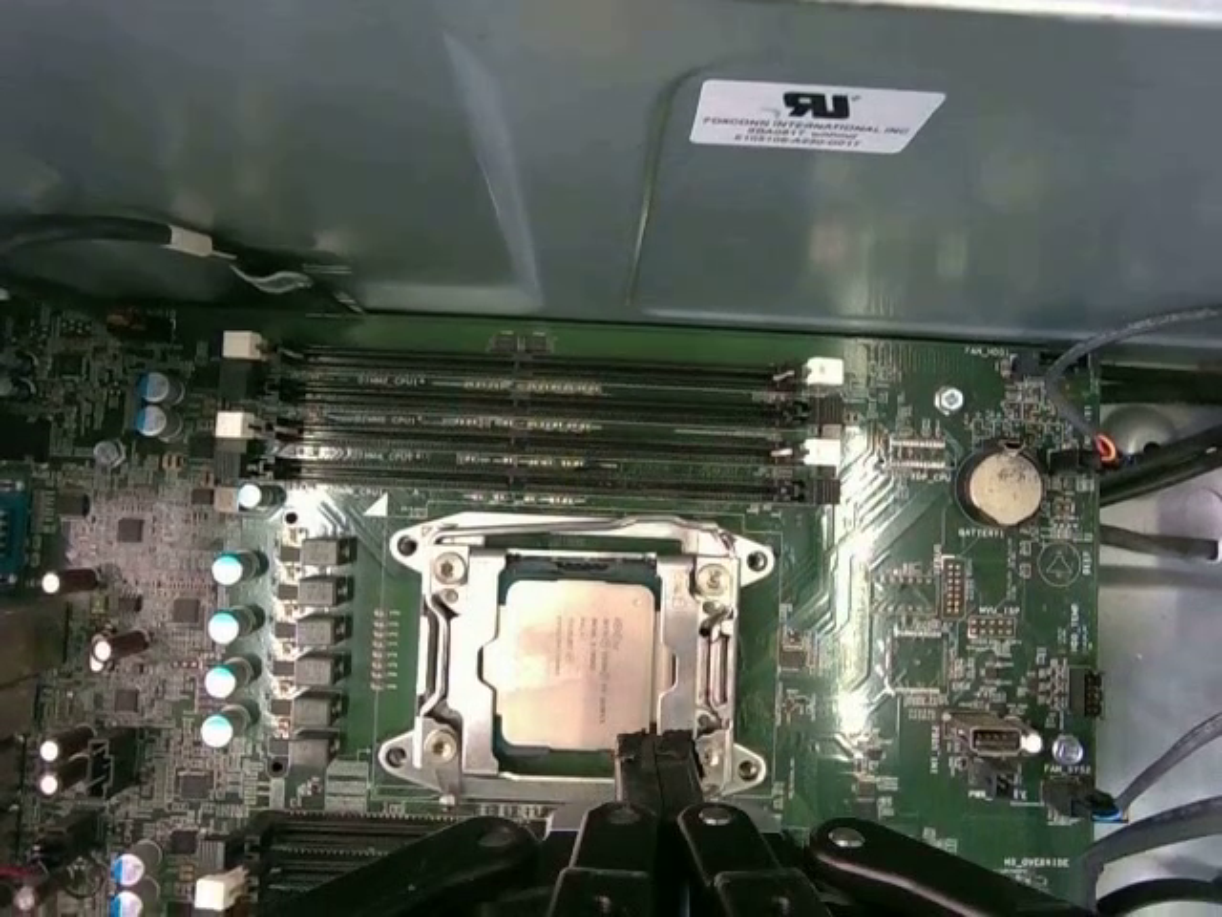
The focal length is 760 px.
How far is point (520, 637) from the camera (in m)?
0.20
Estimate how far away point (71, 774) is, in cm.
19.0
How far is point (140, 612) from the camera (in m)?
0.20
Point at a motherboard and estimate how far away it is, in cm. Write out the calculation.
Pixel: (367, 574)
Edge pixels: (550, 323), (550, 812)
Size in the image = 812 - 323 = 489 px
True size: about 13.0 cm
Depth = focal length * true size / size in the image = 760 * 13.0 / 489 = 20.2 cm
